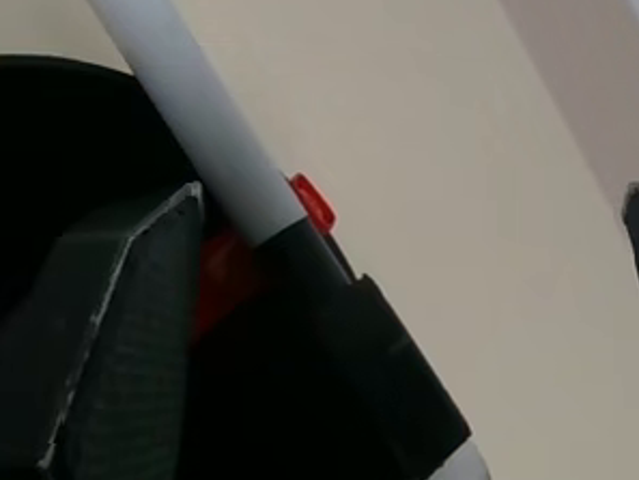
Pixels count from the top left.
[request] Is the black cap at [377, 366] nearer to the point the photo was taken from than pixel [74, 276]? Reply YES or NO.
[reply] NO
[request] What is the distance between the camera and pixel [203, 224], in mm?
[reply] 118 mm
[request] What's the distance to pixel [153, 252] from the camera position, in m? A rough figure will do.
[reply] 0.09 m
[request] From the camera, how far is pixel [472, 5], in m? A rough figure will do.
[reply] 0.44 m
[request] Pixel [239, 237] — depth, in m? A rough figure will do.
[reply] 0.12 m
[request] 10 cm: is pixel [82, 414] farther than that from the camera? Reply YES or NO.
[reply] NO
